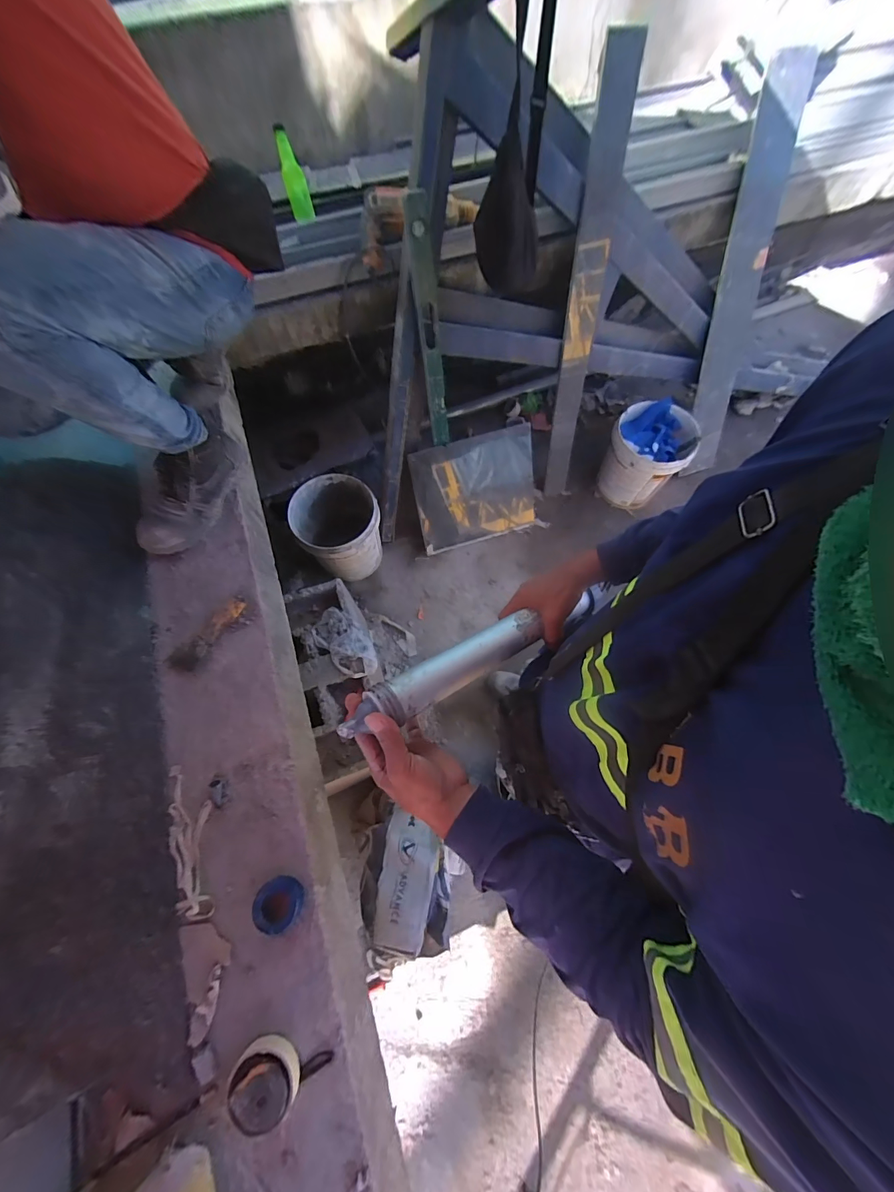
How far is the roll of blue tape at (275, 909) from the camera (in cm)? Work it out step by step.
Endpoints: (279, 875), (279, 935)
Physical span ≈ 8.4 cm
Apparent span = 935 − 875 = 60 px
Focal length ≈ 400 px
Distance = focal length × physical span / apparent span = 400 × 8.4 / 60 = 56.0 cm
